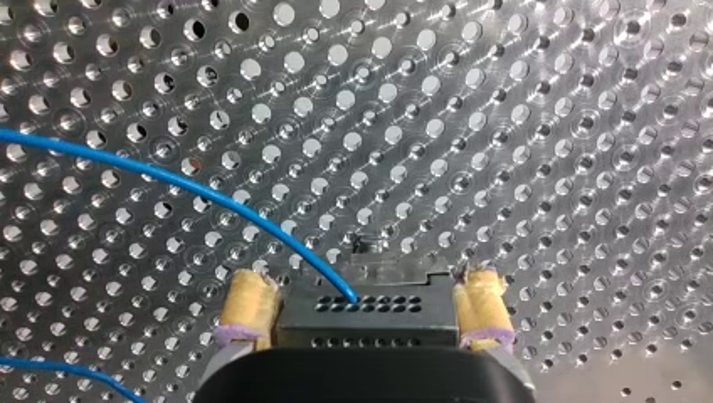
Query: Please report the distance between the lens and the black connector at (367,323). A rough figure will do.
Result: 96 mm.
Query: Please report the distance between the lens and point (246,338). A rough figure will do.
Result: 98 mm.
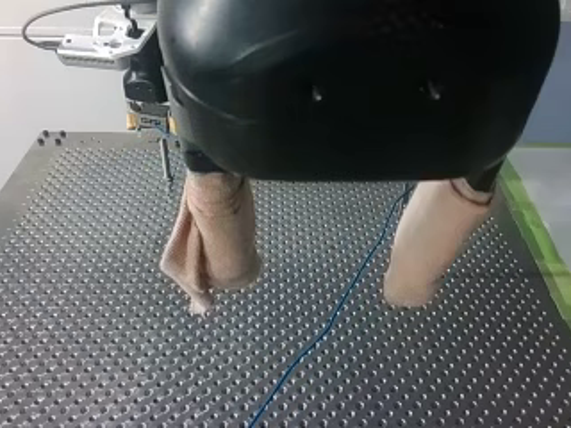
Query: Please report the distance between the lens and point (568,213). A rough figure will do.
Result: 853 mm.
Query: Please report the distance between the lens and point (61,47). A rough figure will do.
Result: 611 mm.
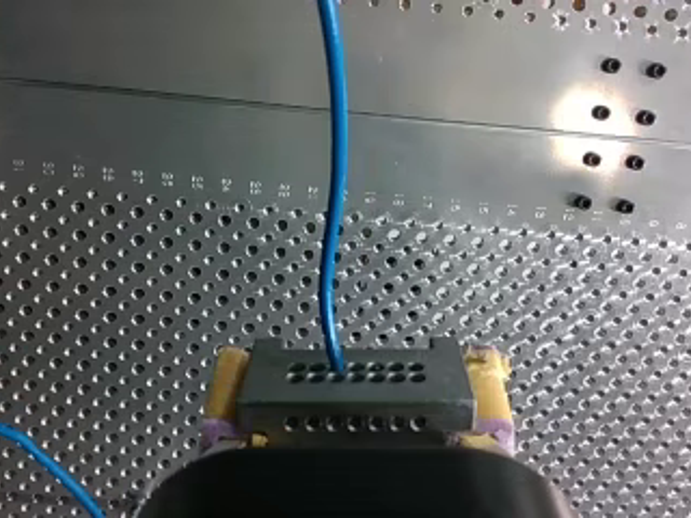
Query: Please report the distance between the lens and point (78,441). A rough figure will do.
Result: 504 mm.
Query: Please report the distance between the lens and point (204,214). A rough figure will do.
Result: 455 mm.
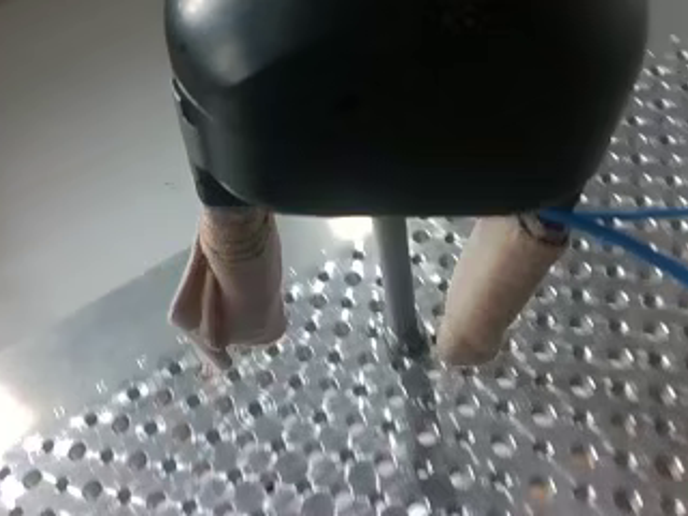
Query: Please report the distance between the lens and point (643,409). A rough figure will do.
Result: 245 mm.
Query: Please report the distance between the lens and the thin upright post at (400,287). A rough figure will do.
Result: 247 mm.
